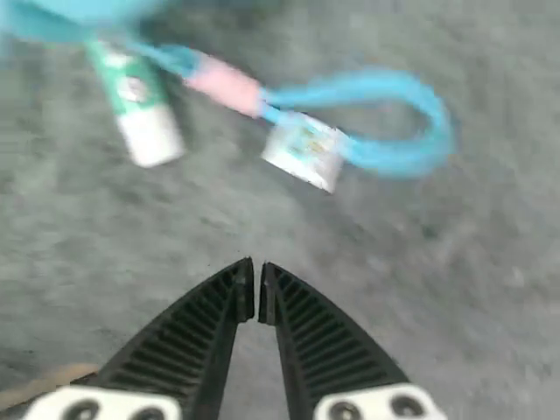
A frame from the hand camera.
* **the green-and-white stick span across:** 2.2 centimetres
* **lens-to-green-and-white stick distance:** 15.6 centimetres
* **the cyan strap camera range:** 18.9 centimetres
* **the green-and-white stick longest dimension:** 5.3 centimetres
